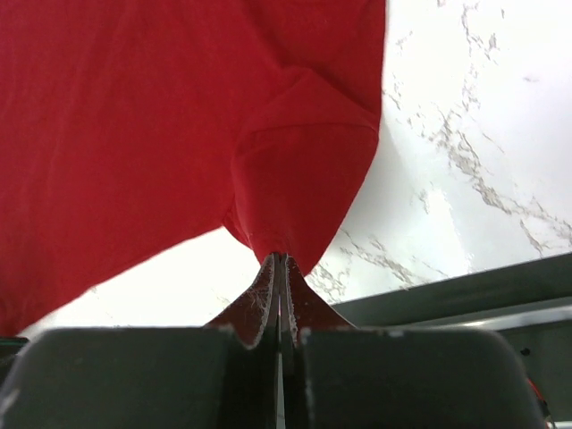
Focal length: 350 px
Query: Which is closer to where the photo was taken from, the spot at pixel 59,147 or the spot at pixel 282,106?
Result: the spot at pixel 282,106
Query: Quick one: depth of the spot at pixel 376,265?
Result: approximately 30.7 cm
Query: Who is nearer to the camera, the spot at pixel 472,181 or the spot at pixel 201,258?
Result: the spot at pixel 472,181
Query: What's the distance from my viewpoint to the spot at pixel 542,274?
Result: approximately 26.8 cm
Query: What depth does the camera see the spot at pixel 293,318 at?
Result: approximately 8.2 cm
